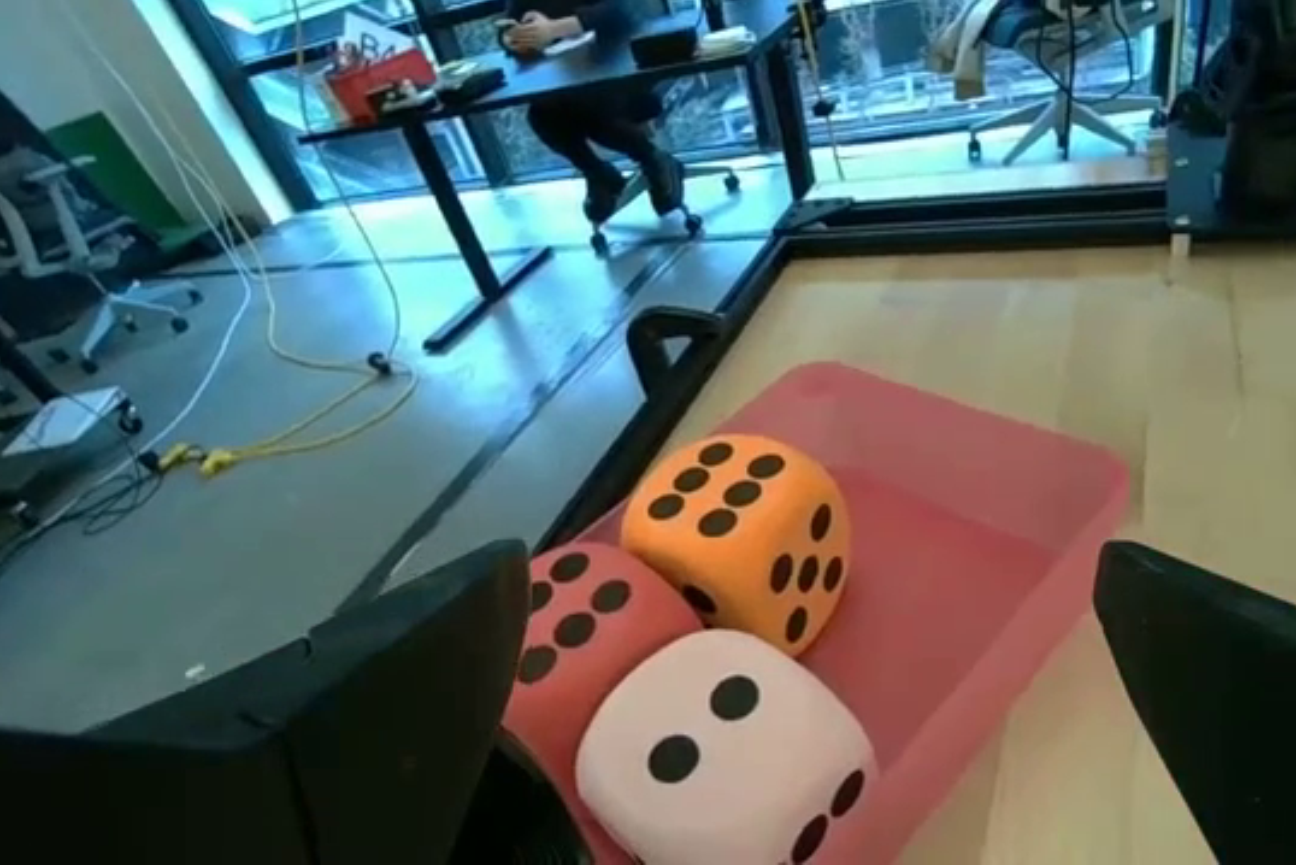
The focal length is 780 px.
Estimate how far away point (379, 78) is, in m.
2.204
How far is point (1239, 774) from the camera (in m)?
0.080
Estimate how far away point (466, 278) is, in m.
3.212
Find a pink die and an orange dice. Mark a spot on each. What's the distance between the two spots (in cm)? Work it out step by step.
Pink die: at (728, 755), depth ≈ 24.2 cm
Orange dice: at (738, 512), depth ≈ 32.6 cm
Difference in the image plane ≈ 6.8 cm
Depth difference = 32.6 - 24.2 = 8.4 cm
Straight-line distance = √(difference in the image plane² + depth difference²) = √(6.8² + 8.4²) = 10.8 cm
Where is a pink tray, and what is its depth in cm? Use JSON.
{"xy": [984, 499], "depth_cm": 40.5}
